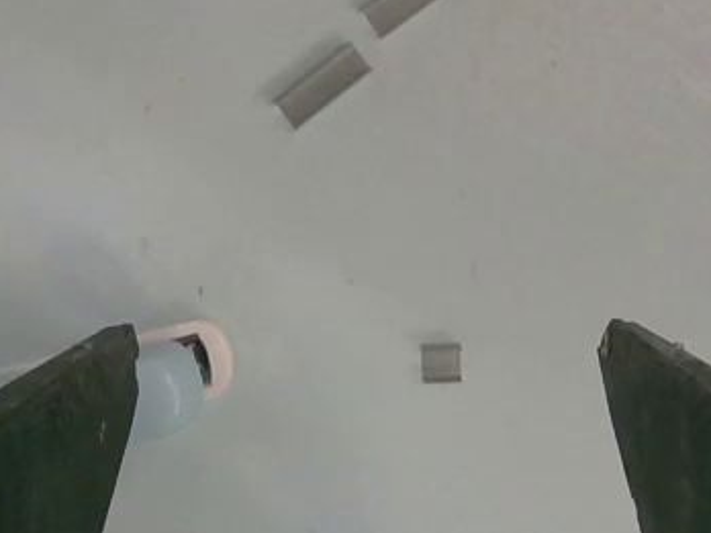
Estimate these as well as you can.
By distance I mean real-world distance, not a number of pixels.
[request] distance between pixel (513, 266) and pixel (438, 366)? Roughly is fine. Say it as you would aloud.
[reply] five centimetres
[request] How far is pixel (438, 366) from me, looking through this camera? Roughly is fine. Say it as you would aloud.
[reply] thirty centimetres
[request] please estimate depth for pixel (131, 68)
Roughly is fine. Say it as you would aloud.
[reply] twenty-nine centimetres
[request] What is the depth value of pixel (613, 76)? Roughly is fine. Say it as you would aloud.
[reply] twenty-eight centimetres
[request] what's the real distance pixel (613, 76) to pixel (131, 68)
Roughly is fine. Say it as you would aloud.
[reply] eighteen centimetres
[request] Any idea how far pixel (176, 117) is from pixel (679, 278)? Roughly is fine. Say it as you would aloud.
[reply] nineteen centimetres
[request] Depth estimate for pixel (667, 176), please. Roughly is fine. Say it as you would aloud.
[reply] twenty-nine centimetres
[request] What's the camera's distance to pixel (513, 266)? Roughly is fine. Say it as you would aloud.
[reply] twenty-nine centimetres
